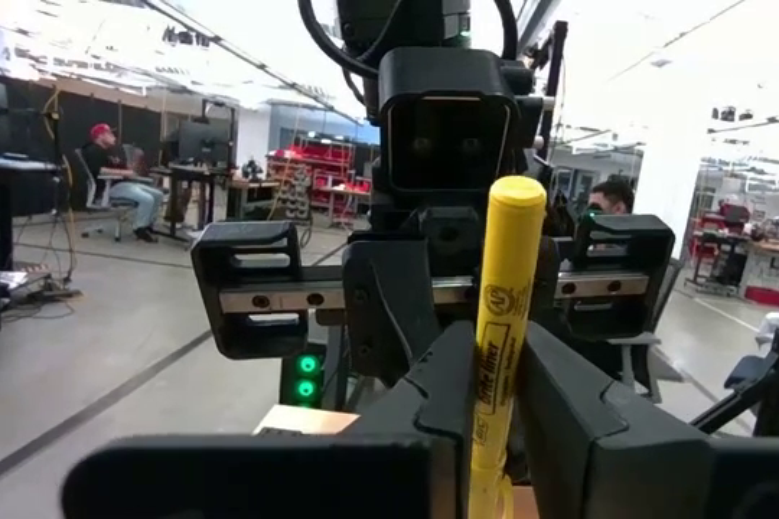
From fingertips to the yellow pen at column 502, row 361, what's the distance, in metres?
0.017
